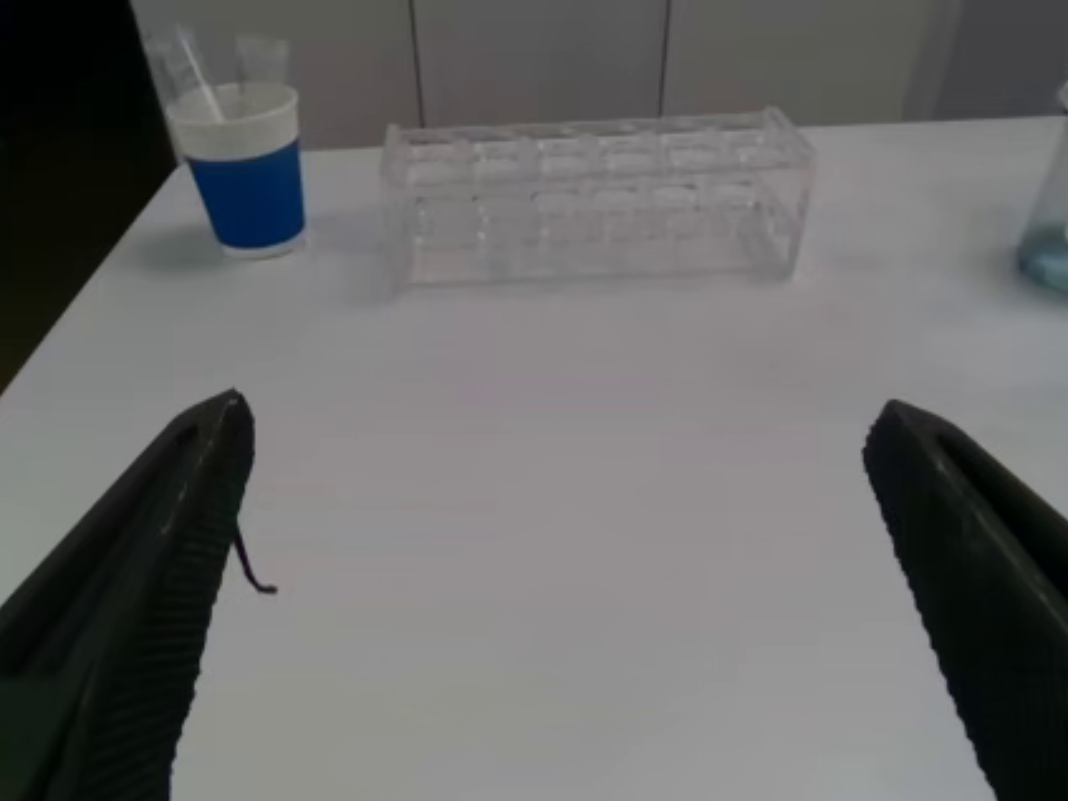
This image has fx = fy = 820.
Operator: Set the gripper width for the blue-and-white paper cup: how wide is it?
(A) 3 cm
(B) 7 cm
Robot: (B) 7 cm
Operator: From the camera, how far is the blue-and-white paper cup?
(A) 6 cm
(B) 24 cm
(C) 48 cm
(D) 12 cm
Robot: (C) 48 cm
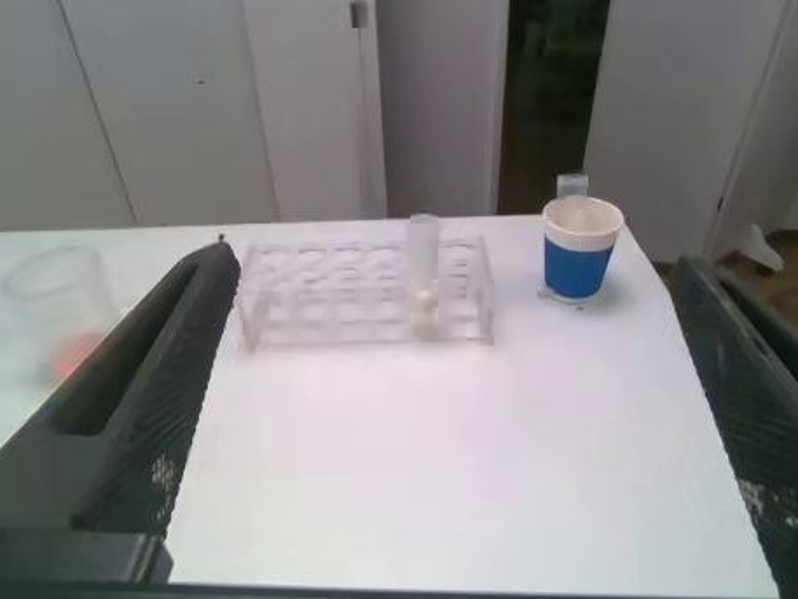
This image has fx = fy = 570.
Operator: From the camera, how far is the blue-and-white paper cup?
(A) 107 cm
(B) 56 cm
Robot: (B) 56 cm
